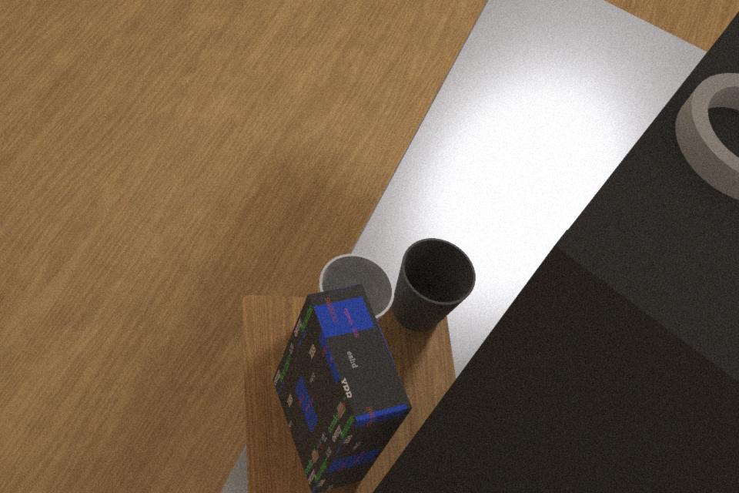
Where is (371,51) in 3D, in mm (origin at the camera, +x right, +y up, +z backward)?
(5, 462, -2557)

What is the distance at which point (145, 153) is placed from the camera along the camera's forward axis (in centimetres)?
223.8

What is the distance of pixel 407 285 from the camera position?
4.112 ft

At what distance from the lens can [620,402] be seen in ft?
2.507

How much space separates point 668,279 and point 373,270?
580 millimetres

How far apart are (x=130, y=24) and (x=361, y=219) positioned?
0.694 m

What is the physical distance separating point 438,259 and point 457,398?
44.7 cm

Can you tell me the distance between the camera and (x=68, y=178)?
2159 millimetres

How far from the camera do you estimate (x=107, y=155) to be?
7.257ft

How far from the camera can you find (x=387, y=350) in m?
1.071

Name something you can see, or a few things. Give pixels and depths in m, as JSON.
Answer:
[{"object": "cup", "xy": [433, 280], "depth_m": 1.346}]

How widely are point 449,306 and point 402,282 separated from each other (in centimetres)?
6.2

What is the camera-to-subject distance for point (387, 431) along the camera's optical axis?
1.082 m

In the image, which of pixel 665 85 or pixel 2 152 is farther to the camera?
pixel 2 152

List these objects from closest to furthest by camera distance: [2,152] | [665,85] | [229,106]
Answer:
1. [665,85]
2. [2,152]
3. [229,106]

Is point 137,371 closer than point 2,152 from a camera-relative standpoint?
Yes

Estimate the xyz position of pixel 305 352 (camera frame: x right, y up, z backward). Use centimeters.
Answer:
(-6.7, -11.0, -112.1)

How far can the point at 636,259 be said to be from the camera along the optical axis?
71.5 centimetres
